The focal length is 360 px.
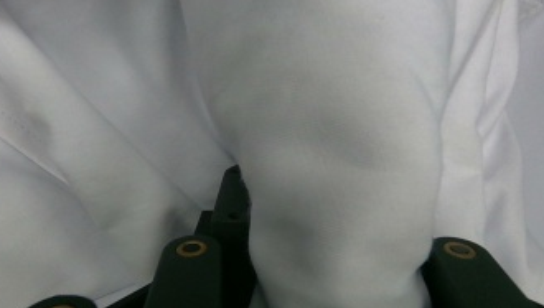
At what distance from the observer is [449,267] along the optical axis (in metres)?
0.069

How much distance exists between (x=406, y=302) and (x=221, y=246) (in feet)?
0.135

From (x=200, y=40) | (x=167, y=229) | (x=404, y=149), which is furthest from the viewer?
(x=167, y=229)

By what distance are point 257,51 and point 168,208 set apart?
0.235 feet

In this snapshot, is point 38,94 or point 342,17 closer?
point 342,17

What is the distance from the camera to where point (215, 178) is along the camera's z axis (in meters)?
0.132

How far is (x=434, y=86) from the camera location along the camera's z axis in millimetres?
71

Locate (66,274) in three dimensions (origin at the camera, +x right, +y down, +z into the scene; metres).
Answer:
(-0.071, 0.042, 0.122)

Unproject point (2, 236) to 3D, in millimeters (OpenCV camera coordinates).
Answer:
(-93, 29, 122)

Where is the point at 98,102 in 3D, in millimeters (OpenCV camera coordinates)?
(-66, -19, 136)

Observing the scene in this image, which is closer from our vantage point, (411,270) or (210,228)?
(411,270)

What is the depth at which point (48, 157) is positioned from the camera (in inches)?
4.97

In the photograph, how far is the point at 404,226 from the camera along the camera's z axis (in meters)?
0.064

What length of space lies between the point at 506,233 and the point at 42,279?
172 millimetres

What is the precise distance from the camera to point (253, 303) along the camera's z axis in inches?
3.02

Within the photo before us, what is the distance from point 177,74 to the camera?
0.132m

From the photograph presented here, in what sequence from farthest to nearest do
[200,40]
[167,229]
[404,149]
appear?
1. [167,229]
2. [200,40]
3. [404,149]

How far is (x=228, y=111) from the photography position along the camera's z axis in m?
0.081

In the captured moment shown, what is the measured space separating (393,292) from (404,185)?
0.020 metres

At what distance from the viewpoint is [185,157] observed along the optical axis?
0.131 metres

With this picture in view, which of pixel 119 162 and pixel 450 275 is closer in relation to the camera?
pixel 450 275

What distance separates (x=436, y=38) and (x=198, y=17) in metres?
0.053
